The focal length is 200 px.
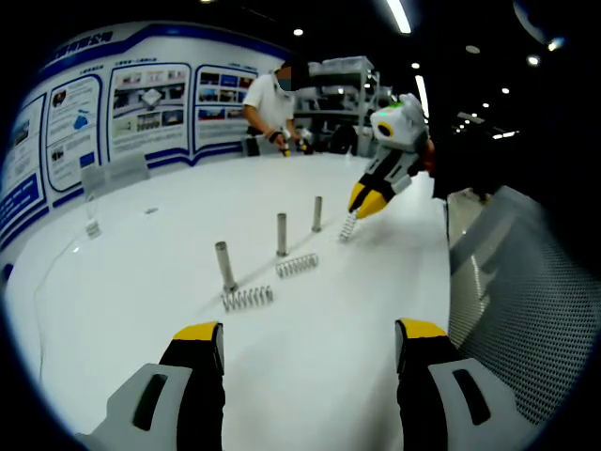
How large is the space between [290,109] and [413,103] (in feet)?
4.777

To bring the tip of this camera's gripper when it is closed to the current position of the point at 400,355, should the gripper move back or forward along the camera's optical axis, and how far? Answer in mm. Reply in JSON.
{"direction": "back", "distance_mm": 39}

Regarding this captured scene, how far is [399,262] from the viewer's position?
0.267m

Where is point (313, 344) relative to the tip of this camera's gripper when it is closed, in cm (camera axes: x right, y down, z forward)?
(0.4, 4.0, 3.8)

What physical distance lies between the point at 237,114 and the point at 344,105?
1.383 meters

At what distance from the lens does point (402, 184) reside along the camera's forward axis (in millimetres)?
249

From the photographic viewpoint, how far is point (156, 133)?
146.2cm

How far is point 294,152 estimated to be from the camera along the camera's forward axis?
1456 mm

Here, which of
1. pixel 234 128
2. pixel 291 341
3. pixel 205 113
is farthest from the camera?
pixel 234 128

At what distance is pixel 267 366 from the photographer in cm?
13.0

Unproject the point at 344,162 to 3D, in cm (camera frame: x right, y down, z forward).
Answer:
(25.1, -44.5, 121.0)

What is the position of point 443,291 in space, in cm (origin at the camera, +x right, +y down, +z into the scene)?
(18.2, 7.9, 20.7)

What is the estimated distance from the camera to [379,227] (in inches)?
14.48

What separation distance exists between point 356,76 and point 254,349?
2.346 meters

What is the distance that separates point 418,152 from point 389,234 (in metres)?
0.160

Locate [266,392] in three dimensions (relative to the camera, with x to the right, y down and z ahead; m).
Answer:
(-0.029, 0.119, 0.110)

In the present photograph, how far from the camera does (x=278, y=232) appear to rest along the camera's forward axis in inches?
9.95

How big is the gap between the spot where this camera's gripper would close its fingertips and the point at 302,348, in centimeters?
5.4

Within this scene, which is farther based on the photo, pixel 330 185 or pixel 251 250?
pixel 330 185

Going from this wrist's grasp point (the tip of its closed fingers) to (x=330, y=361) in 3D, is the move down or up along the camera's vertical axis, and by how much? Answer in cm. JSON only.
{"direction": "down", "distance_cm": 4.8}

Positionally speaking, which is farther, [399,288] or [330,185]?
[330,185]

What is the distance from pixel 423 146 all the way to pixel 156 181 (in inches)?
37.87

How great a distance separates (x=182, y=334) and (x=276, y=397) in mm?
84

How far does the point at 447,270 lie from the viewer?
0.248 meters

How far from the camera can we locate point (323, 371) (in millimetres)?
129

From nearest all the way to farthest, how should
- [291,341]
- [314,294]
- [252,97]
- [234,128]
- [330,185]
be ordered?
[291,341], [314,294], [330,185], [252,97], [234,128]
